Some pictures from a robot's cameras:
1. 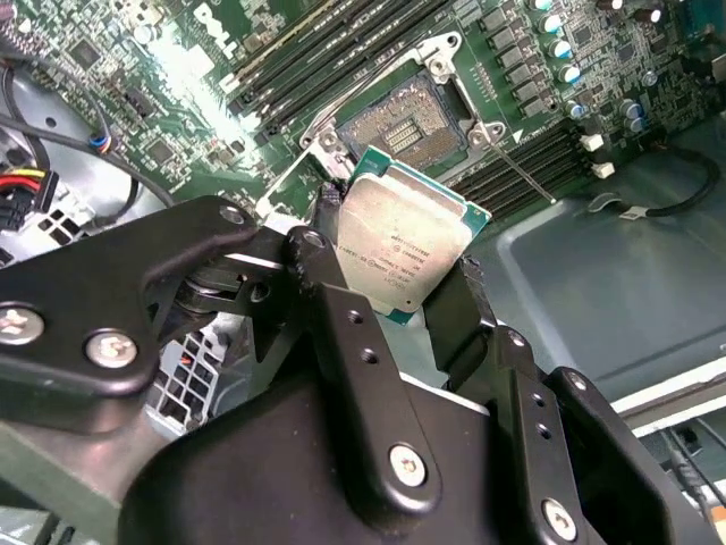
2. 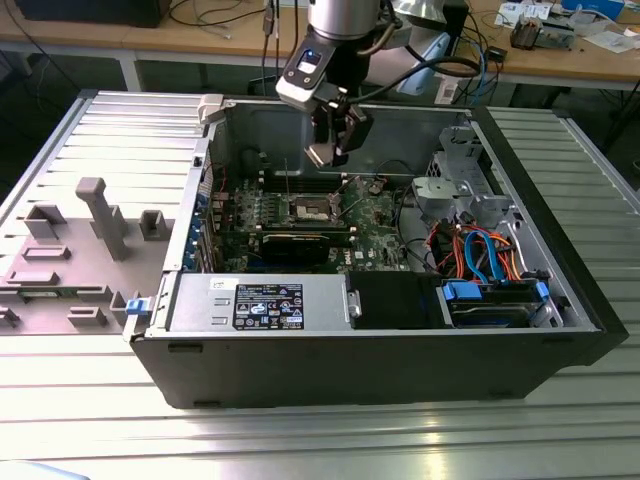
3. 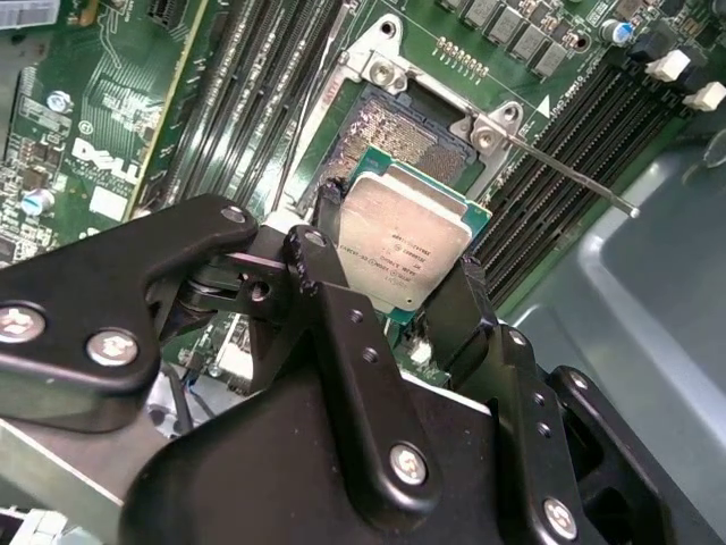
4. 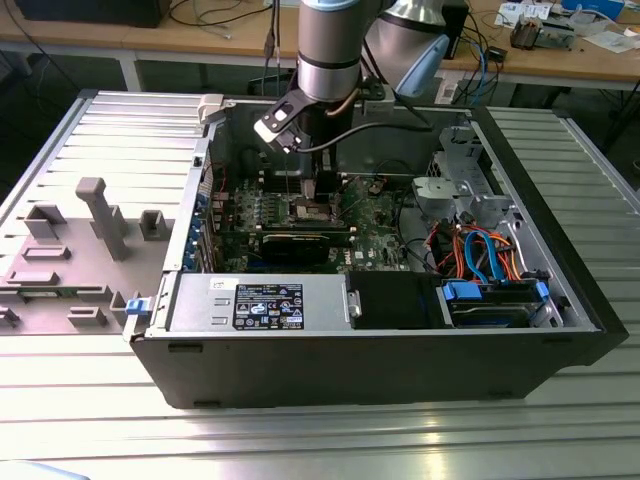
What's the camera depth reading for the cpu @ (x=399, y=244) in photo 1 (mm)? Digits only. 145
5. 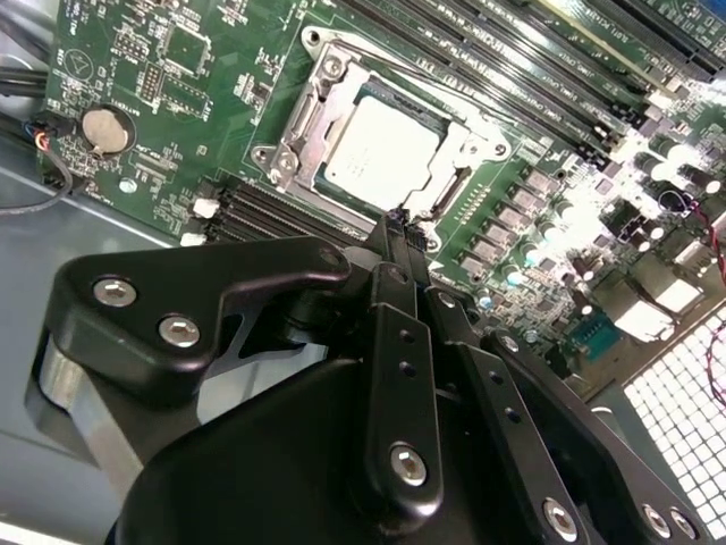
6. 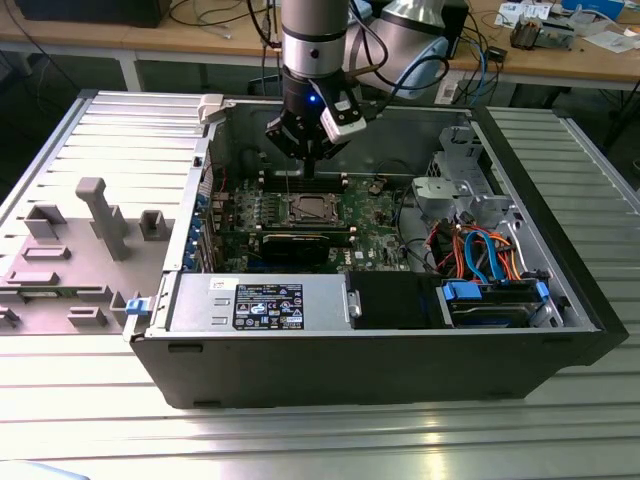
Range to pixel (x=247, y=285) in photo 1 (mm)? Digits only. 107
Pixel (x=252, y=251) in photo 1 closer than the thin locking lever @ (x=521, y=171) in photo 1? Yes
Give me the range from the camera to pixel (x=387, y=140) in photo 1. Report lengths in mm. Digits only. 255
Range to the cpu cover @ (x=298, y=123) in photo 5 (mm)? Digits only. 193
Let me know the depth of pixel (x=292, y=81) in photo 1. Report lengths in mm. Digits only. 238
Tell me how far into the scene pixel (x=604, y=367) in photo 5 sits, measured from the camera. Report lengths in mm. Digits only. 242
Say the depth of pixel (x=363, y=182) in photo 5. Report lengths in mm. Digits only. 205
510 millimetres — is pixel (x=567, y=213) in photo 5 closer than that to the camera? Yes
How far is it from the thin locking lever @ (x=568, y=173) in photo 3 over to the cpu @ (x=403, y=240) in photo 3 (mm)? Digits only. 54
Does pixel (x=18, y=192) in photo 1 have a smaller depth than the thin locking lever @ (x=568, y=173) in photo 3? No
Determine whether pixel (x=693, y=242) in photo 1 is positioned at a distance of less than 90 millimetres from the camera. No
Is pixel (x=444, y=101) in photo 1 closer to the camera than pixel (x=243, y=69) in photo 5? No
